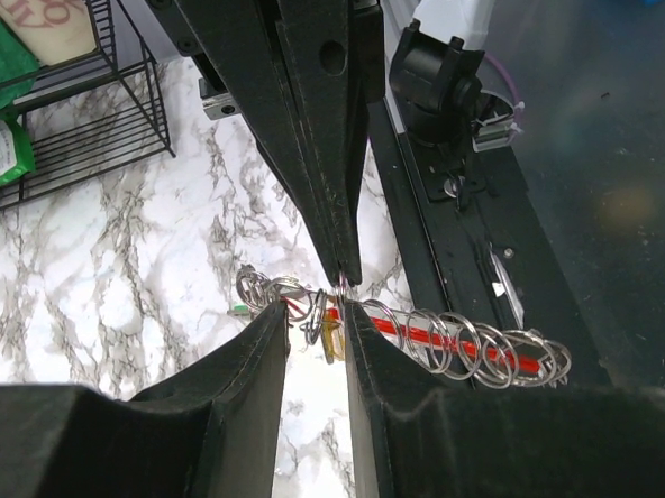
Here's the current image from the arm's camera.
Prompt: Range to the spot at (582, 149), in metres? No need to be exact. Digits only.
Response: 0.52

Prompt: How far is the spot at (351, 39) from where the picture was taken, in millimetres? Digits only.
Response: 131

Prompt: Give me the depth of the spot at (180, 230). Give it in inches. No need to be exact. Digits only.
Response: 21

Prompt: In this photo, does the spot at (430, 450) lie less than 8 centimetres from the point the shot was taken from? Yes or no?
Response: yes

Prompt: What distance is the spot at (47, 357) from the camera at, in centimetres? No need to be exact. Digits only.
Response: 49

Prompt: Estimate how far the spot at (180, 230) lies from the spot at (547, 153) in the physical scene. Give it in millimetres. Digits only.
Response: 457

